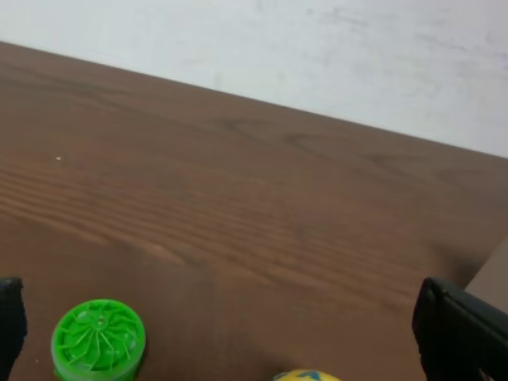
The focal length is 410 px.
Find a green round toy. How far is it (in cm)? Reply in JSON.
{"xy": [98, 336], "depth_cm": 23.0}
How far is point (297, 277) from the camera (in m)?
0.332
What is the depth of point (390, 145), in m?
0.576
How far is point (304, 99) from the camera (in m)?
0.608
